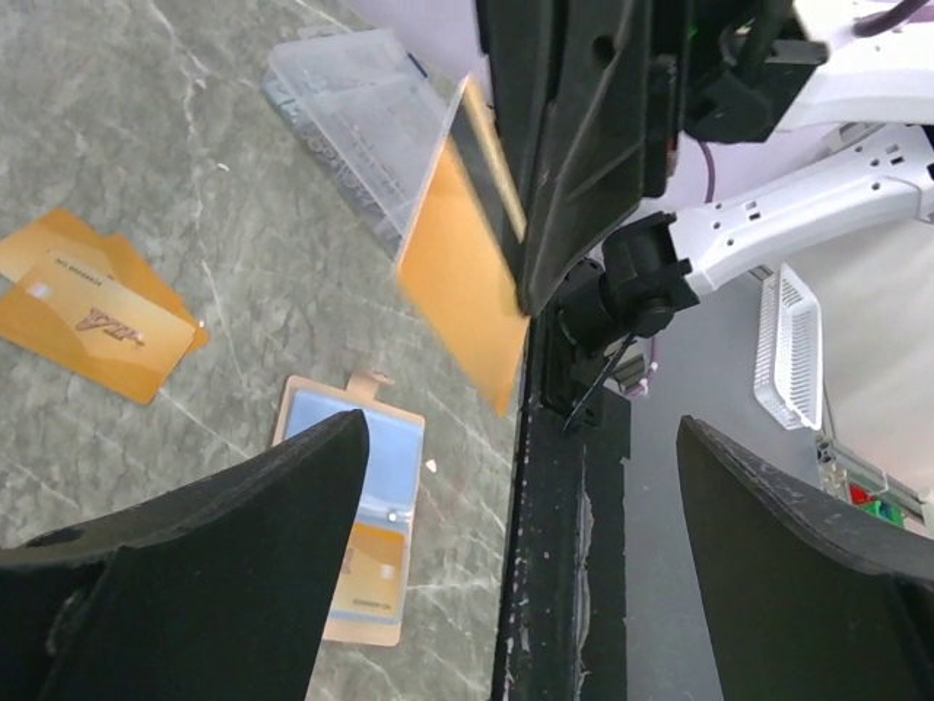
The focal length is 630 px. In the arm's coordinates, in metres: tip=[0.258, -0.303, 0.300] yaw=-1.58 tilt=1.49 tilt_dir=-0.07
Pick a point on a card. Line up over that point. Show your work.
Card: pixel (67, 313)
Going straight down, the gripper lands at: (212, 614)
Error right in the image ≈ -0.120 m
Error up in the image ≈ 0.142 m
Image right, in the arm's axes = (cos(yaw), sin(yaw)) = (cos(-1.58), sin(-1.58)) = (-0.009, -1.000)
Image up, in the arm's axes = (-sin(yaw), cos(yaw)) = (1.000, -0.009)
Move = error right * image right + error up * image up = -0.120 * (-0.009, -1.000) + 0.142 * (1.000, -0.009) = (0.143, 0.119) m
New position = tip + move = (0.258, -0.303) + (0.143, 0.119) = (0.401, -0.184) m
Length of the move = sqrt(0.143^2 + 0.119^2) = 0.186 m
Lined up before moving (within 0.02 m)? 0.186 >= 0.02, so no
